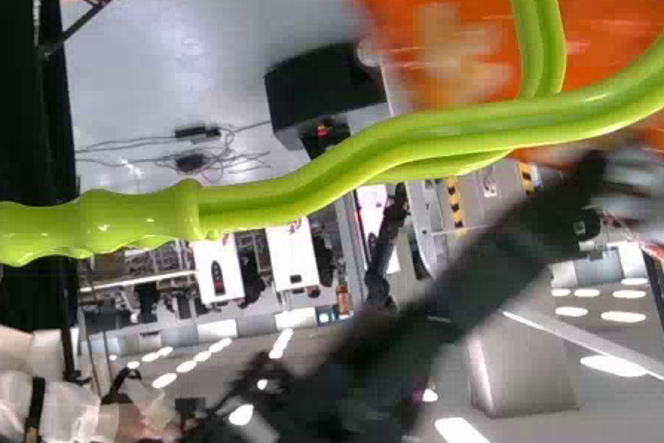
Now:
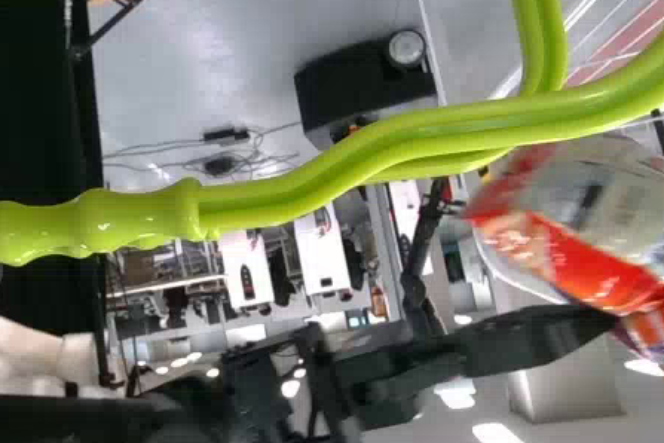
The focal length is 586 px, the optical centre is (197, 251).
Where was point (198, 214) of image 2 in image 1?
moved
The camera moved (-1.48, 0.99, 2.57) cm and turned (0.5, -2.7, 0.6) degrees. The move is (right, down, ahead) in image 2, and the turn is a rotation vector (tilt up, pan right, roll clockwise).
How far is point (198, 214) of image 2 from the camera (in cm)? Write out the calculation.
Same point in image 1: it moved, so can't triangulate
Estimated depth ≈ 14.9 cm
